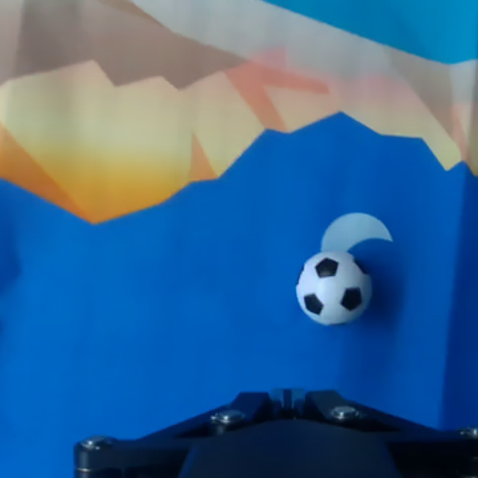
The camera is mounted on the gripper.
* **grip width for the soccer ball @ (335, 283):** 3 centimetres
